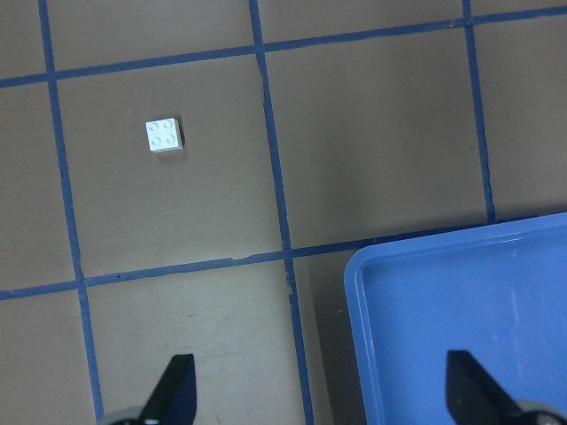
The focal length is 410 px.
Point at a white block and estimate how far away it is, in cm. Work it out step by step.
Pixel: (164, 136)
Opposite edges: (148, 138), (179, 132)
Size in the image = √((179 − 148)² + (138 − 132)²) = 32 px
True size ≈ 3.4 cm
Distance = focal length × true size ÷ size in the image = 410 × 3.4 ÷ 32 = 43.6 cm
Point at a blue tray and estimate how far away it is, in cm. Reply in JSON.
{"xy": [481, 291], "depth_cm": 47.7}
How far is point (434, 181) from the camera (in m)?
0.48
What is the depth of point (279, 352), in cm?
47.6
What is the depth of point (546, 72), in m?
0.48
